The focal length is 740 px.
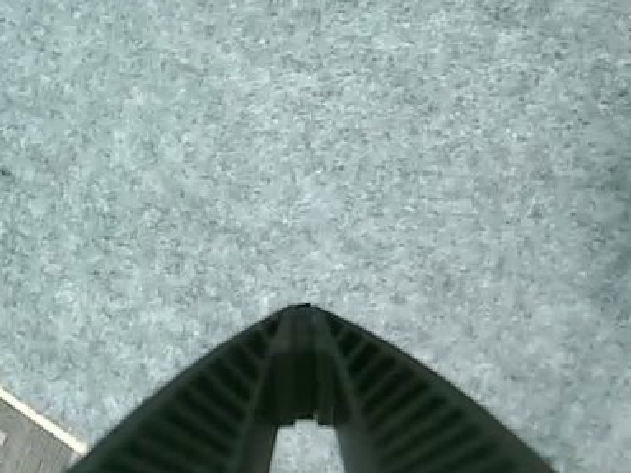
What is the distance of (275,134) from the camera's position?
0.252 m

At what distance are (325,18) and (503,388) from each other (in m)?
0.131

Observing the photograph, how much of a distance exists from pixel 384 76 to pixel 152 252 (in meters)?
0.106

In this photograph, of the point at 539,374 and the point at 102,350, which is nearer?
the point at 539,374

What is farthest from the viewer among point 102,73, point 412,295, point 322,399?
point 102,73

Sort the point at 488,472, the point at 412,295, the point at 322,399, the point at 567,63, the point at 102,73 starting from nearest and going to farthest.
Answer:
the point at 488,472 < the point at 322,399 < the point at 567,63 < the point at 412,295 < the point at 102,73

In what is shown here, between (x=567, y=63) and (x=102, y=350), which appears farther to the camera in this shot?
(x=102, y=350)

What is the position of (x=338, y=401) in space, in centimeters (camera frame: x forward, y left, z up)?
(11.3, -0.4, -2.5)

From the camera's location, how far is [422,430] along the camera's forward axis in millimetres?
98

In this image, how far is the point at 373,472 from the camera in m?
0.095

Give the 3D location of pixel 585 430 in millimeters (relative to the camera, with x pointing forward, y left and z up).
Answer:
(220, -80, -58)

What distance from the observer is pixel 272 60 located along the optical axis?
0.823 ft

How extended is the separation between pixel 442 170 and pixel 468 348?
0.056 m

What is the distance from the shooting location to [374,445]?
0.098 metres

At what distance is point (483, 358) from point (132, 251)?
13.1 cm

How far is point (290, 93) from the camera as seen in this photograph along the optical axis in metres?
0.249

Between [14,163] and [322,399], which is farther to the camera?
[14,163]

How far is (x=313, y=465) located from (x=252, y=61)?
138mm

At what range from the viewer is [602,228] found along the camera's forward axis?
214 millimetres

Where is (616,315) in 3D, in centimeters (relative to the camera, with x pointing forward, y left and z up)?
(21.5, -8.8, -2.3)

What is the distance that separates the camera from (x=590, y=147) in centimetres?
21.4

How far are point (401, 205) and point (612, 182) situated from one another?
0.211 feet

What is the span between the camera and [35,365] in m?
0.293
